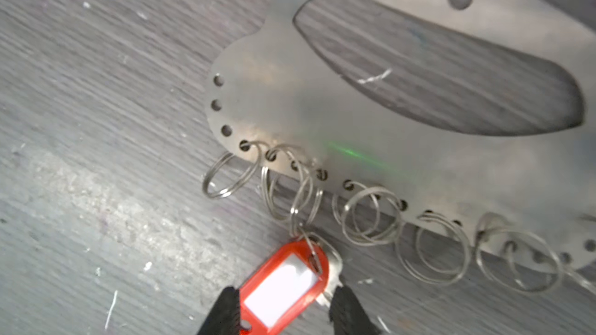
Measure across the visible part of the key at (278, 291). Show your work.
Real size ≈ 2.2 cm
Edges: (257, 270), (300, 314)
Apparent size = √((300 − 257)² + (314 − 270)²) = 62 px
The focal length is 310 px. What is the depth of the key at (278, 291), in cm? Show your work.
Distance = focal length × real size ÷ apparent size = 310 × 2.2 ÷ 62 = 11.0 cm
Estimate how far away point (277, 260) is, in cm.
11.7
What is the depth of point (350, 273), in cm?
12.0
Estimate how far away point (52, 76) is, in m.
0.119
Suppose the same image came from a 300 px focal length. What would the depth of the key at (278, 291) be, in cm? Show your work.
Distance = focal length × real size ÷ apparent size = 300 × 2.2 ÷ 62 = 10.6 cm
